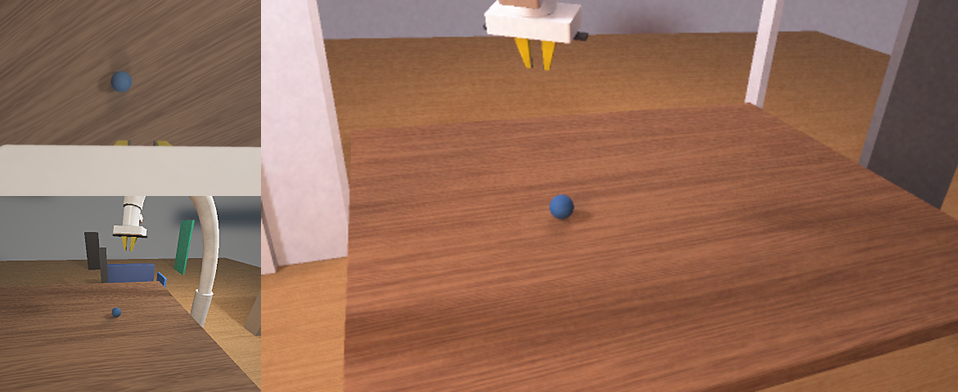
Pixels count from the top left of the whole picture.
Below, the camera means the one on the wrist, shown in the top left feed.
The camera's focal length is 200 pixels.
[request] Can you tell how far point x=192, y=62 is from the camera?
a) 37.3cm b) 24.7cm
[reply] a) 37.3cm
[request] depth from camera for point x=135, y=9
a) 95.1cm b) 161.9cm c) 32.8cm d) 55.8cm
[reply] c) 32.8cm
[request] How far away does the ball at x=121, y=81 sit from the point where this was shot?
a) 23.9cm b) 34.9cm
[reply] b) 34.9cm
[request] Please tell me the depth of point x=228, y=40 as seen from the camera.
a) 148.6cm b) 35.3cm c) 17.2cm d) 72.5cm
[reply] b) 35.3cm
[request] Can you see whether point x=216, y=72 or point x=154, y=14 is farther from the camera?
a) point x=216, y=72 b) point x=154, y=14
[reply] a) point x=216, y=72
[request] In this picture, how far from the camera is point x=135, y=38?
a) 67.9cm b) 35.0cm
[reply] b) 35.0cm
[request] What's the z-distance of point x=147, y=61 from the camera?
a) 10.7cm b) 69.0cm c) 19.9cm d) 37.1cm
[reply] d) 37.1cm
